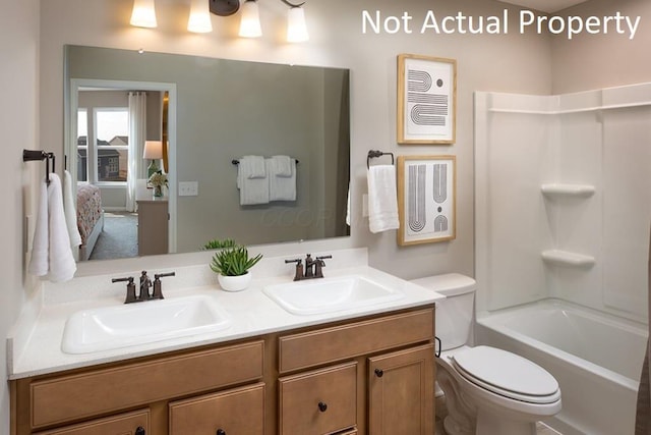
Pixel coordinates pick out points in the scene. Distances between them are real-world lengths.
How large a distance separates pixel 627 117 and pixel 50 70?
303 centimetres

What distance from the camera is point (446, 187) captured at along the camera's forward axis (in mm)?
2691

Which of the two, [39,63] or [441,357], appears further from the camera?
[441,357]

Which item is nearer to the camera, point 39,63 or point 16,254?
point 16,254

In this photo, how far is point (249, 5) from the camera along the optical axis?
2.05m

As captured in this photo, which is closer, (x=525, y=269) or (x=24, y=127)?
(x=24, y=127)

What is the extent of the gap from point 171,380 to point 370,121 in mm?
1639

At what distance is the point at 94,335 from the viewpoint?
1614mm

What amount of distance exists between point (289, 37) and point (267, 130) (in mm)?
468

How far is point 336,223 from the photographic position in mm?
2395

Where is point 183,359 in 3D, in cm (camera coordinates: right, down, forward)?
(-46, 45, 142)

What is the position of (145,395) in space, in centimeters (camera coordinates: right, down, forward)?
(-56, 55, 138)

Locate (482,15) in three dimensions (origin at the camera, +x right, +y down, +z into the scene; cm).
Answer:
(100, -128, 281)

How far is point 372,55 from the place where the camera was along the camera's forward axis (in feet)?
7.96

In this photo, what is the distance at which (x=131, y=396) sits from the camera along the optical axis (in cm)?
136

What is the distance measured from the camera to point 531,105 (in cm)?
301

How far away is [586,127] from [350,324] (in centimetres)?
224

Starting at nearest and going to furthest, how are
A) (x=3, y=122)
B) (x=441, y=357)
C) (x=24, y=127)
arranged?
(x=3, y=122) < (x=24, y=127) < (x=441, y=357)

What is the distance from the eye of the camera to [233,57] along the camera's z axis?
209cm

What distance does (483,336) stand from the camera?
279 cm

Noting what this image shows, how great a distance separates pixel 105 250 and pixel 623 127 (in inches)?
116

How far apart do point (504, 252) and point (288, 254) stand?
1548 millimetres

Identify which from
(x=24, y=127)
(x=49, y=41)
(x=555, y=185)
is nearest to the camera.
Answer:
(x=24, y=127)
